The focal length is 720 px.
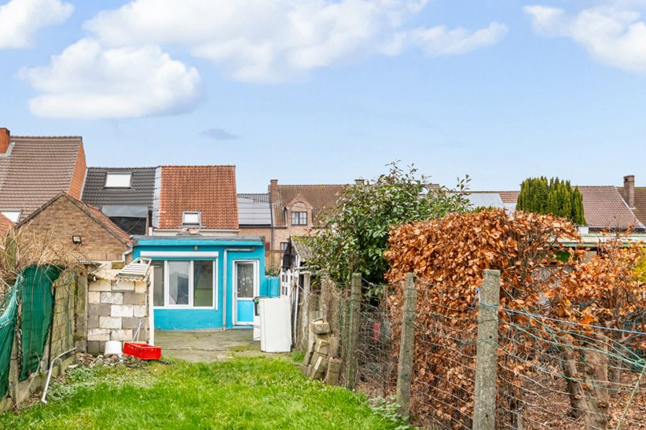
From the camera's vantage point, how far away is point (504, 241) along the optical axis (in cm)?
767

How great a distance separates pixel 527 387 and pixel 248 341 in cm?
1343

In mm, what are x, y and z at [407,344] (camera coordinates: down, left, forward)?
(1407, -871, 7946)

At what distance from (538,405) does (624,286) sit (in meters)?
1.35

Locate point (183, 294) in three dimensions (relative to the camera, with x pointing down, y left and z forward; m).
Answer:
(2.61, 4.57, 23.14)

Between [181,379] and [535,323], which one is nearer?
[535,323]

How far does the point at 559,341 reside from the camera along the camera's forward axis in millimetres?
6075

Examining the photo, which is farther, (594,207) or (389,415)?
(594,207)

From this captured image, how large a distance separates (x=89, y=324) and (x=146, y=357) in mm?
1443

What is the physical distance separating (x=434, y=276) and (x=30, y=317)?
194 inches

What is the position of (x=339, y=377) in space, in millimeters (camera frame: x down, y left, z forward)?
(2488, -228, 11043)

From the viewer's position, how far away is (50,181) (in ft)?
121

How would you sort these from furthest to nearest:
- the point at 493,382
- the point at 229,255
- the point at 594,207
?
1. the point at 594,207
2. the point at 229,255
3. the point at 493,382

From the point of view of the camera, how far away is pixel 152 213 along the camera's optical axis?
131ft

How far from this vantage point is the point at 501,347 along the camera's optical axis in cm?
684

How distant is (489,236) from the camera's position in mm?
7679

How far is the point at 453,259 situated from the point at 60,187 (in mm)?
32551

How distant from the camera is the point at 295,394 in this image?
31.4 feet

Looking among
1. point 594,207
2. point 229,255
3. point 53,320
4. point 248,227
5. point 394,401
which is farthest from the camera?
point 594,207

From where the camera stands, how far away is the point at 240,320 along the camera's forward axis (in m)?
23.2

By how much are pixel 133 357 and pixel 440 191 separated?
6380mm

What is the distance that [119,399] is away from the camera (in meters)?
8.79

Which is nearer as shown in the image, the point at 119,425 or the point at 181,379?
the point at 119,425
